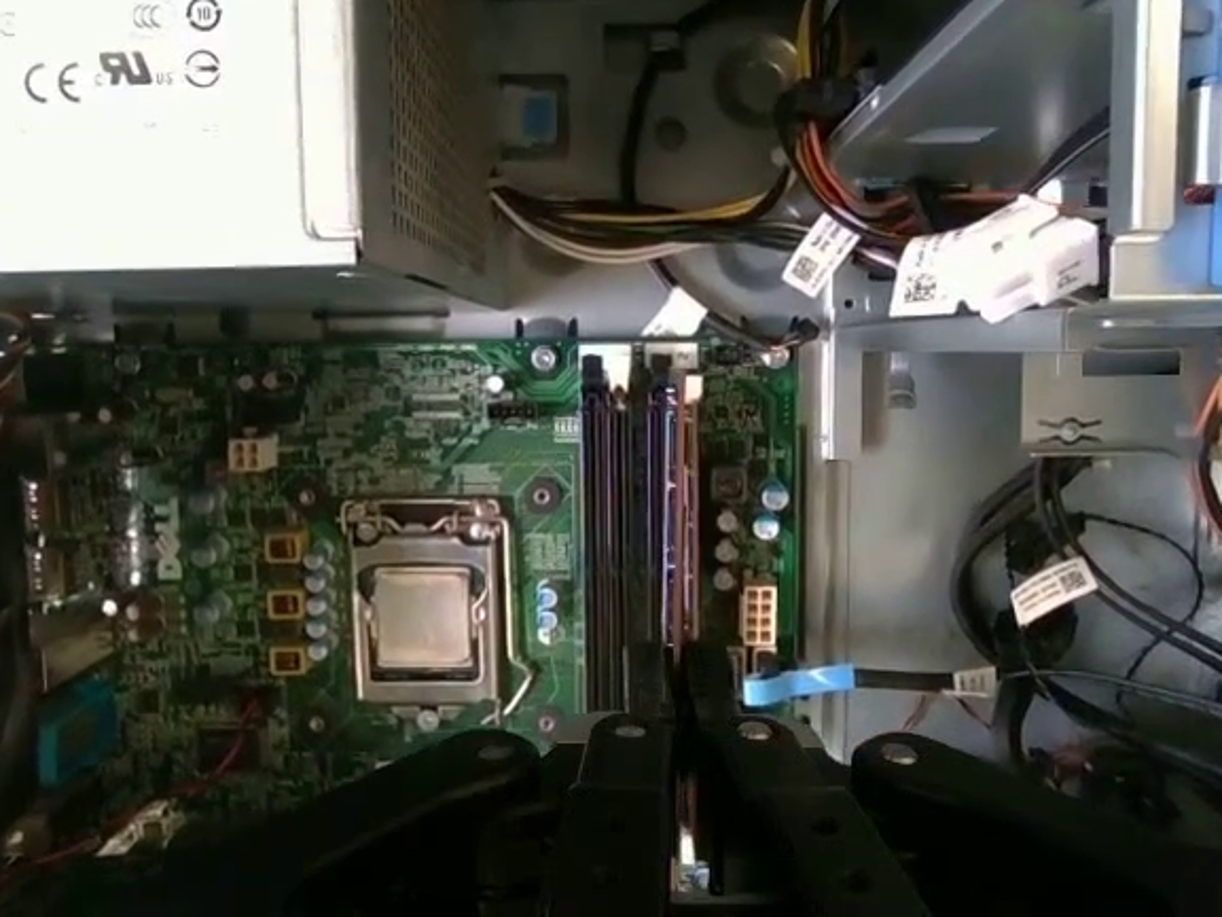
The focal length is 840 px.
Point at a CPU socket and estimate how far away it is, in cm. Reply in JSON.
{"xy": [430, 568], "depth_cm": 26.3}
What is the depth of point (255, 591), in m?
0.270
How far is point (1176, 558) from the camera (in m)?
0.279
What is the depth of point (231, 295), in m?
0.179
